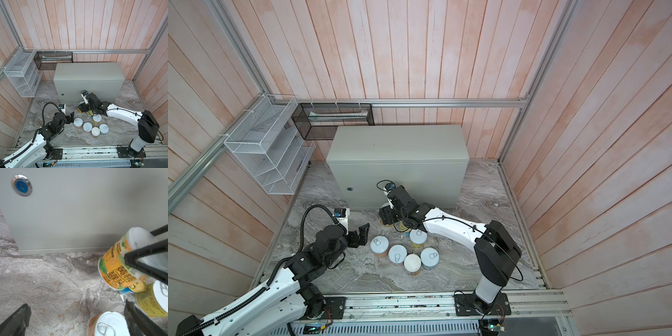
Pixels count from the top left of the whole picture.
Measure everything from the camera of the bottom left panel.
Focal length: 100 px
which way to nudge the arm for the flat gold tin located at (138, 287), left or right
Right

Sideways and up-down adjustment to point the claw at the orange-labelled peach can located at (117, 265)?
2.6 inches right, then 0.1 inches up

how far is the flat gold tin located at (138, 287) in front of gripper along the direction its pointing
4.4 inches

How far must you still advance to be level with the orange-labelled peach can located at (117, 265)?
2.6 inches

